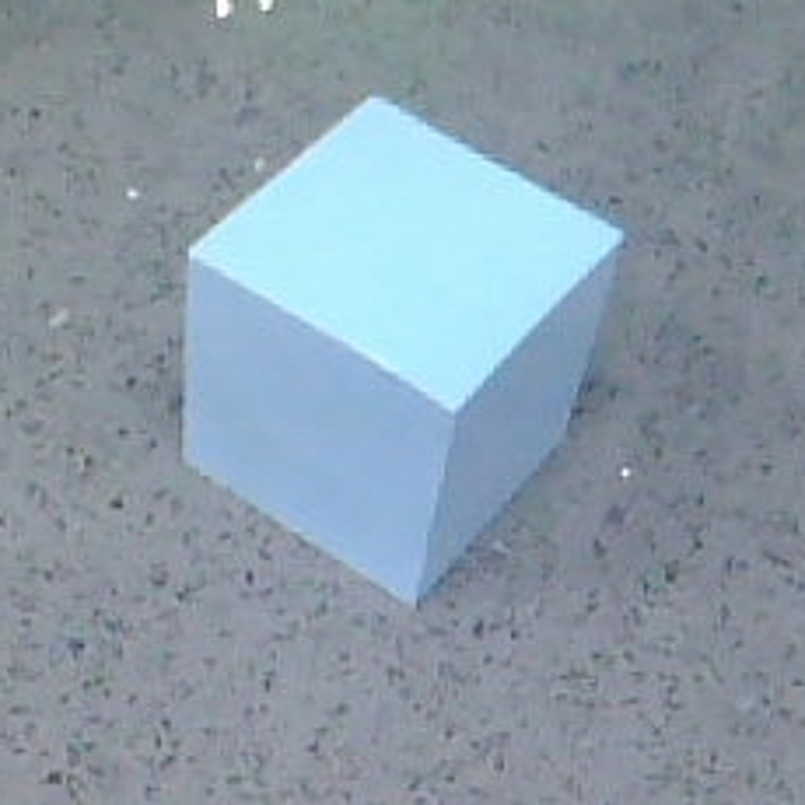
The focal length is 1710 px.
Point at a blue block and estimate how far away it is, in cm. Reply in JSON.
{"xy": [397, 306], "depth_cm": 30.8}
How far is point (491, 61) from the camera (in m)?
0.444
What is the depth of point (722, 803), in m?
0.326
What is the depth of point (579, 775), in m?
0.326
